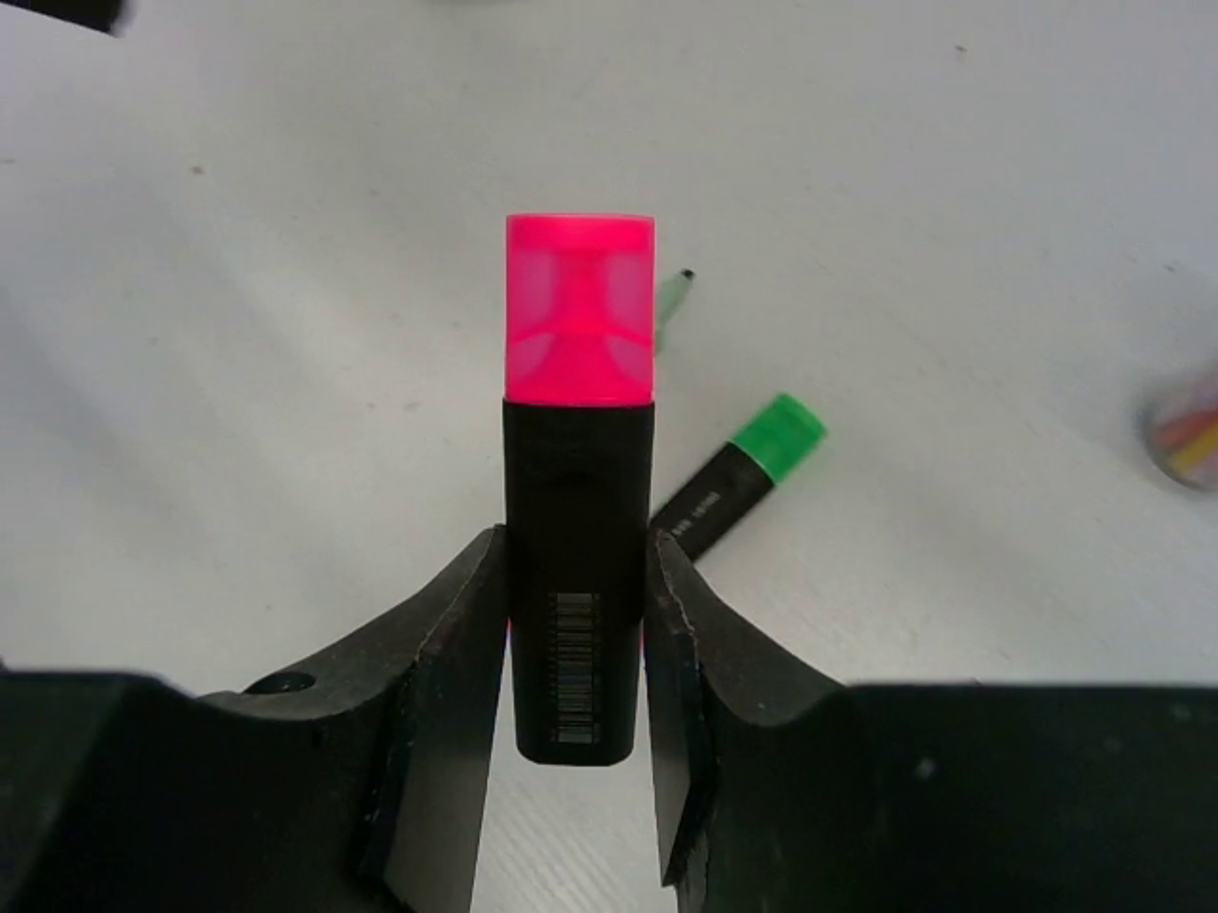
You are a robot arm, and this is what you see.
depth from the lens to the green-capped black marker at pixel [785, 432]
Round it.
Roughly 0.30 meters from the viewpoint.
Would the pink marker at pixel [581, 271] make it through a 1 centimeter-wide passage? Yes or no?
no
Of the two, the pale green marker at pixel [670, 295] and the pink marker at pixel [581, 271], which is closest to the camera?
The pink marker is closest.
